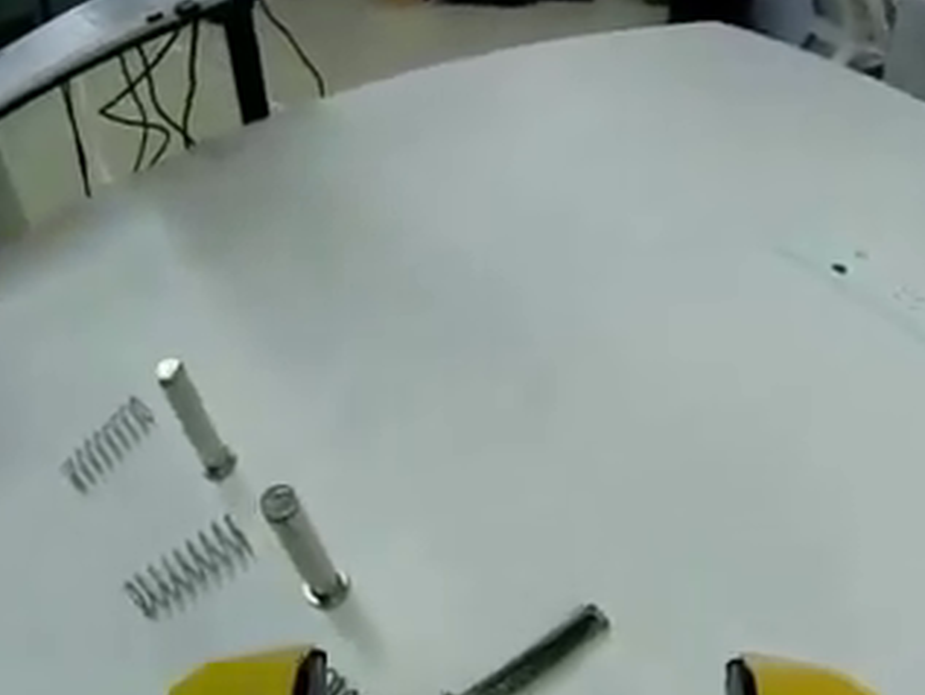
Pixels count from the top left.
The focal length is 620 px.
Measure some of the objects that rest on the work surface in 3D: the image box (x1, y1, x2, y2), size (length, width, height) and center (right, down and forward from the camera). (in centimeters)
metal bolt: [260, 485, 350, 610], [1.5, 1.1, 5.9], [-5.0, 6.6, 18.7] cm
metal bolt: [155, 359, 236, 482], [1.3, 0.8, 5.9], [-10.7, 3.0, 23.2] cm

